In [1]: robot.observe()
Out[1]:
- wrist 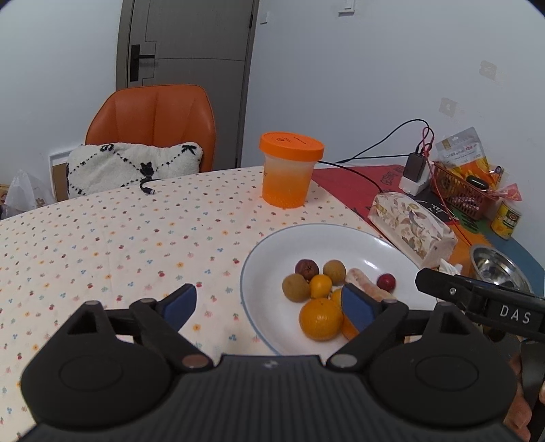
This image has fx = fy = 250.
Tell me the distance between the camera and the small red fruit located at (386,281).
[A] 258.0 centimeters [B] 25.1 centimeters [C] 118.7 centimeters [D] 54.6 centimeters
[B] 25.1 centimeters
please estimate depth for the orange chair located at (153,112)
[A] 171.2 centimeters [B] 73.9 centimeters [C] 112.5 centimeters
[B] 73.9 centimeters
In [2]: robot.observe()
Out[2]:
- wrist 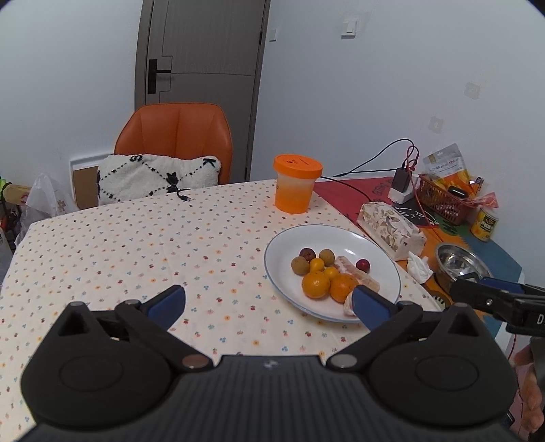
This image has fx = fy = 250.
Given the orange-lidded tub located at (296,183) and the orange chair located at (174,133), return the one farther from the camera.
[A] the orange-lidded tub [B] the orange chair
[B] the orange chair
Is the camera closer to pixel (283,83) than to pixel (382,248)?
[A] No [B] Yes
[A] No
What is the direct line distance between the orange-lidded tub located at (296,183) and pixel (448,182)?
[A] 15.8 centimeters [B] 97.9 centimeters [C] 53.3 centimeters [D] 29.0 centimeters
[C] 53.3 centimeters
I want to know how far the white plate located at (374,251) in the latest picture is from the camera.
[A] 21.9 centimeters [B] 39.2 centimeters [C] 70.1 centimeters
[B] 39.2 centimeters
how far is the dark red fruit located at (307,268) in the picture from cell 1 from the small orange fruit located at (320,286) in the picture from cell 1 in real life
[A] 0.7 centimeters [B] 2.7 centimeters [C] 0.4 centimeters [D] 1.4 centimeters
[B] 2.7 centimeters
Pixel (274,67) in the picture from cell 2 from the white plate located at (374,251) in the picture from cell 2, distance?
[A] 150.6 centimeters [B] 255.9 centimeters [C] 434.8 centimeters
[A] 150.6 centimeters
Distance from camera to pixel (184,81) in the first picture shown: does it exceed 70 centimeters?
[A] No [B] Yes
[B] Yes
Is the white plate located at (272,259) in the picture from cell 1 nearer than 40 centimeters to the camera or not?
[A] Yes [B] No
[A] Yes
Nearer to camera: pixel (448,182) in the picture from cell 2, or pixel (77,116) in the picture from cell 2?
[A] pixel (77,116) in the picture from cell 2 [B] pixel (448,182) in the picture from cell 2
[B] pixel (448,182) in the picture from cell 2
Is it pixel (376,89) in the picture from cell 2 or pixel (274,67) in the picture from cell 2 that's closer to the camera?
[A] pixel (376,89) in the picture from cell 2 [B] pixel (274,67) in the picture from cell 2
[A] pixel (376,89) in the picture from cell 2
